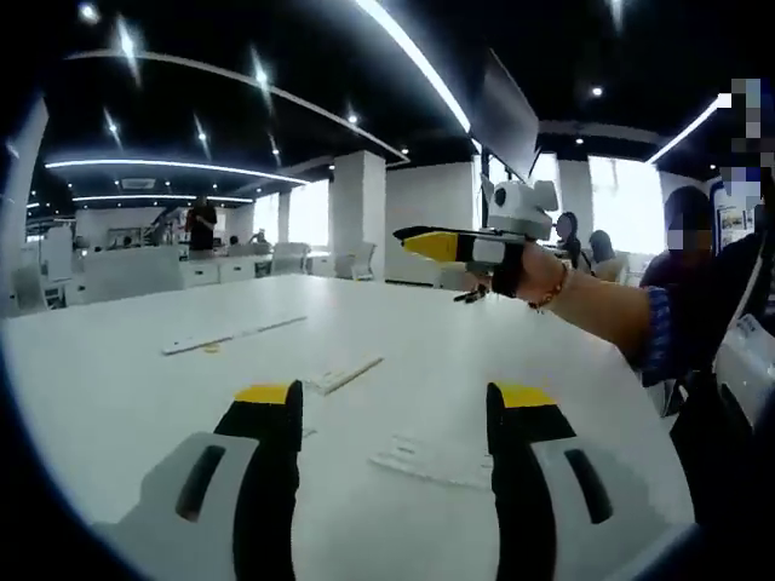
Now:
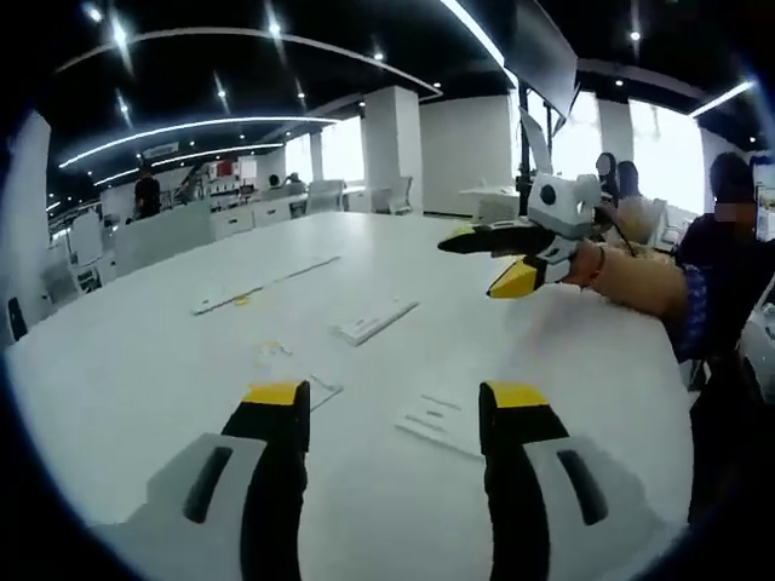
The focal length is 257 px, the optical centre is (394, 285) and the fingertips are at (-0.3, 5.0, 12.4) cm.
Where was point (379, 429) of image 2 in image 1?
[354, 463]
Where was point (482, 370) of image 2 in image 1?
[453, 409]
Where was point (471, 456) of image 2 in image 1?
[449, 483]
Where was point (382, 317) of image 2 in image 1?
[349, 370]
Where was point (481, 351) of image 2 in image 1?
[449, 394]
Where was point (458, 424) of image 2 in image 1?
[431, 458]
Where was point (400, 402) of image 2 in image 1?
[372, 442]
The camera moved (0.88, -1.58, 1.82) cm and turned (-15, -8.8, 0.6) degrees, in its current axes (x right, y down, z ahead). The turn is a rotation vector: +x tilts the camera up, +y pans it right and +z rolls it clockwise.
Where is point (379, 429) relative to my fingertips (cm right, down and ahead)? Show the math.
Match in image 1: (354, 463)
Lens distortion: too large to triangulate
Estimated depth ≈ 15.9 cm
Right of the camera ≈ -1.1 cm
Down from the camera ≈ 10.0 cm
From the fingertips = (right, down, depth) − fingertips = (-1.1, 10.0, 15.9) − (-0.3, 5.0, 12.4) = (-0.8, 5.0, 3.5) cm
Between the fingers? no
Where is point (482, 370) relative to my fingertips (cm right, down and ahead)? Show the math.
Match in image 1: (453, 409)
Lens distortion: too large to triangulate
Estimated depth ≈ 20.7 cm
Right of the camera ≈ 7.7 cm
Down from the camera ≈ 7.5 cm
From the fingertips = (right, down, depth) − fingertips = (7.7, 7.5, 20.7) − (-0.3, 5.0, 12.4) = (8.0, 2.5, 8.3) cm
Between the fingers? no
